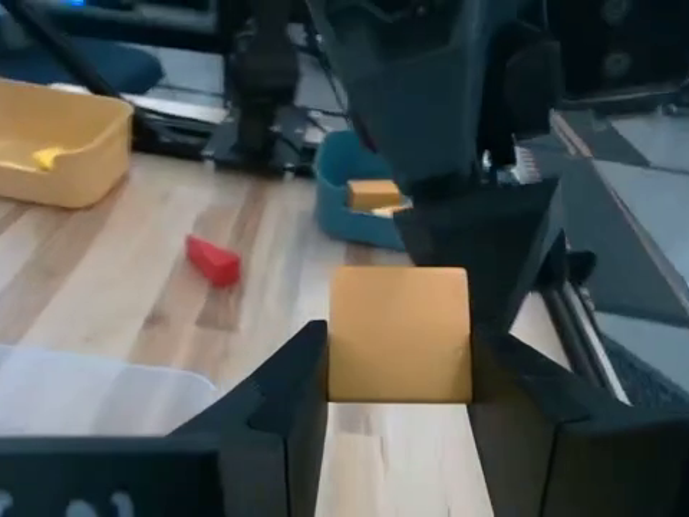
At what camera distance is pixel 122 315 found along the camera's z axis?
16.39 inches

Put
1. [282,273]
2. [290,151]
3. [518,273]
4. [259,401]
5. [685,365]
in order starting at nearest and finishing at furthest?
[259,401]
[518,273]
[282,273]
[290,151]
[685,365]

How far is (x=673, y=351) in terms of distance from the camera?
5.940 ft

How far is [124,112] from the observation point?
0.563 m

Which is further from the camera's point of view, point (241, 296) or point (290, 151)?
point (290, 151)

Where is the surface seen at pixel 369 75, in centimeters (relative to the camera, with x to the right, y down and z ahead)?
(0.7, -4.9, 12.4)

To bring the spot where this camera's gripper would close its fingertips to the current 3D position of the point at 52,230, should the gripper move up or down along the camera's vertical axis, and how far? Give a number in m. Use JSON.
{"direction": "up", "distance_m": 0.049}

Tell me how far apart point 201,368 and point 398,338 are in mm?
326

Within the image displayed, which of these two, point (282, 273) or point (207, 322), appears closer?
point (207, 322)

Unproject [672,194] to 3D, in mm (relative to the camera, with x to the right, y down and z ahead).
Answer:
(2035, -397, 2884)

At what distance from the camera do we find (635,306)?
197.9 cm

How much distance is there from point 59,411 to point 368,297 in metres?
0.337

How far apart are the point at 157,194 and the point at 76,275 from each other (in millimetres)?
157

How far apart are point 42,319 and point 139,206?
0.609 ft

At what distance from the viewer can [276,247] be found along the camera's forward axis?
0.526 m

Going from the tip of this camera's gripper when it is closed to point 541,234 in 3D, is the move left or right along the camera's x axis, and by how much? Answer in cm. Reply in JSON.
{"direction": "right", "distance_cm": 5.7}

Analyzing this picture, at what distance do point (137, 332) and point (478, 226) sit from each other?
34.5 cm

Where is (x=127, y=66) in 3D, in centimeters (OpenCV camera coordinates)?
(-63.5, -55.9, 134.1)

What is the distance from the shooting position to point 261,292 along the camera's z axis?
1.537 feet

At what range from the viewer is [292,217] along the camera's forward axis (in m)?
0.575

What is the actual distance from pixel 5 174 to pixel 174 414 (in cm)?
33.2

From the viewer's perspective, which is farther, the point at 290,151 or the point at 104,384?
the point at 290,151

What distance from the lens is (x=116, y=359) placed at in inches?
14.99

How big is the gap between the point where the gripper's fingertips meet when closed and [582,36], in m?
0.127

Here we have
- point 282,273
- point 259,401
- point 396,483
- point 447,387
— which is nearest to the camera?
point 259,401

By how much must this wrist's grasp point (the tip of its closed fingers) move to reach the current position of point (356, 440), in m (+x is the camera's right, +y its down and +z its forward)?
(0.000, 0.124, 0.255)

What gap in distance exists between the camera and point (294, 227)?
560 millimetres
